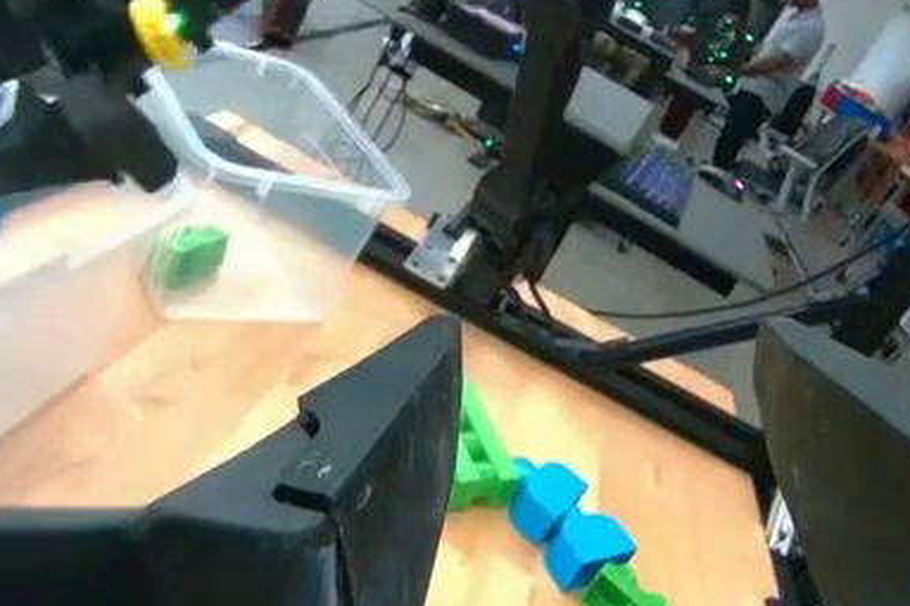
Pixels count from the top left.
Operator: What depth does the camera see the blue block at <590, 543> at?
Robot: 569 millimeters
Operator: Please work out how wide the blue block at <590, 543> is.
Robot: 41 millimeters
